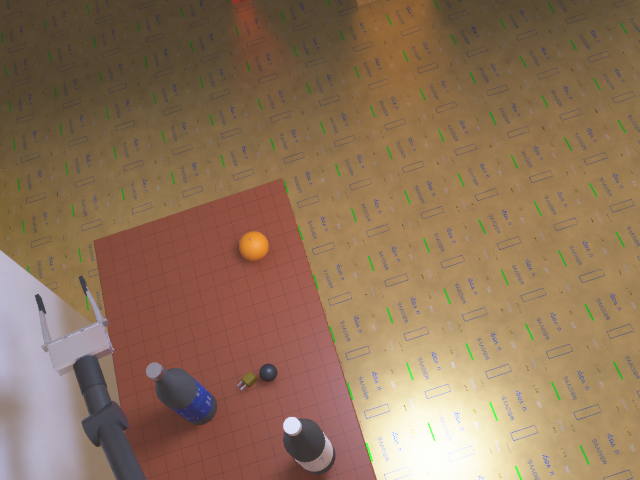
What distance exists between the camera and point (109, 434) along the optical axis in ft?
4.314

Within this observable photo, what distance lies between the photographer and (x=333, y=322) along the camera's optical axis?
2.409 m

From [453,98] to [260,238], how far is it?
4.097 ft

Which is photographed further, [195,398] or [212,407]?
[212,407]

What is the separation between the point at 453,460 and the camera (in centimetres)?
216.8

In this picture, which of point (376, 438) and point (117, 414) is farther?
point (376, 438)

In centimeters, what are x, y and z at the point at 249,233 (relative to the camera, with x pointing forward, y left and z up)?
(177.1, 16.7, 1.5)

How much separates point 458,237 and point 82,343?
139.5 cm

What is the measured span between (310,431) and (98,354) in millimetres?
433

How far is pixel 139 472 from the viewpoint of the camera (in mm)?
1245

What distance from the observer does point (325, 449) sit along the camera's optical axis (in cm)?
145.1

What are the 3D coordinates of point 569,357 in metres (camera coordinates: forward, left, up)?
(2.247, -0.749, -0.353)

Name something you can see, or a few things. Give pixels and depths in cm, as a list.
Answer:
- ball (268, 372): 163.7 cm

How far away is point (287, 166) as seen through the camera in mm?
2695

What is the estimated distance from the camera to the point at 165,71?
297.8 cm

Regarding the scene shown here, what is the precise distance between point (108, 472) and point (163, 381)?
788 mm

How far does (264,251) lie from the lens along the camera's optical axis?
1767mm

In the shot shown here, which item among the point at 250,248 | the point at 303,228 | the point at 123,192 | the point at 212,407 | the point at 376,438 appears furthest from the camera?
the point at 123,192
